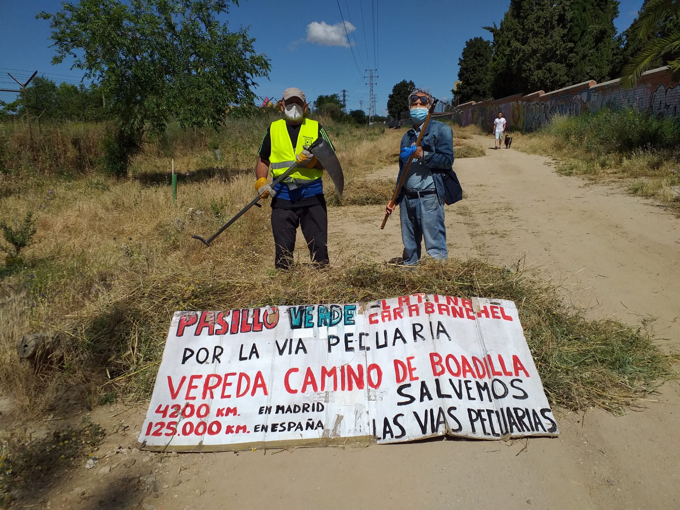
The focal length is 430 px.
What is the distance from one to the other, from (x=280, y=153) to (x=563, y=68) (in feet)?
97.4

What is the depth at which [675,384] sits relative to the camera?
2.75 meters

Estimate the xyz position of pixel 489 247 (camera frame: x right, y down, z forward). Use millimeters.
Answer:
(2176, -114, 6227)

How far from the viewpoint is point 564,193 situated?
9547mm

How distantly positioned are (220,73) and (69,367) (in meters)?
11.4

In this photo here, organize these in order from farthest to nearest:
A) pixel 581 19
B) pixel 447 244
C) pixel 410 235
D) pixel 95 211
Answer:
pixel 581 19 > pixel 95 211 > pixel 447 244 > pixel 410 235

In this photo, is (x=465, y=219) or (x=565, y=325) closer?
(x=565, y=325)

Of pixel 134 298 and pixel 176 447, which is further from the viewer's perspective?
pixel 134 298

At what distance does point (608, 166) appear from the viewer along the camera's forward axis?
37.7ft

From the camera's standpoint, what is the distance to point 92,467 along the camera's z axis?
227 centimetres

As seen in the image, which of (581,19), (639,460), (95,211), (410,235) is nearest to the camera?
(639,460)

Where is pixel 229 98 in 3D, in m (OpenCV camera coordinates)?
(-3.26, -4.62, 12.62)

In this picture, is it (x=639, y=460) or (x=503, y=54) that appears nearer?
(x=639, y=460)

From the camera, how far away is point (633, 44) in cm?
2816

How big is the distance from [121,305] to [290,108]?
2.11 meters

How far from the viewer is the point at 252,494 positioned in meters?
2.10

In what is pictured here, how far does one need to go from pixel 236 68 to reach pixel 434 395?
1276 cm

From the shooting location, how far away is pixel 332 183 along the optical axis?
12.2 meters

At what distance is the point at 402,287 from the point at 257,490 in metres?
1.65

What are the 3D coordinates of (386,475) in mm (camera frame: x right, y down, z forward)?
(238, 1126, 2182)

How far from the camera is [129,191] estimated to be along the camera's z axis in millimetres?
10312

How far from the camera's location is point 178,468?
227cm

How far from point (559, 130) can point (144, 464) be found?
19.8 meters
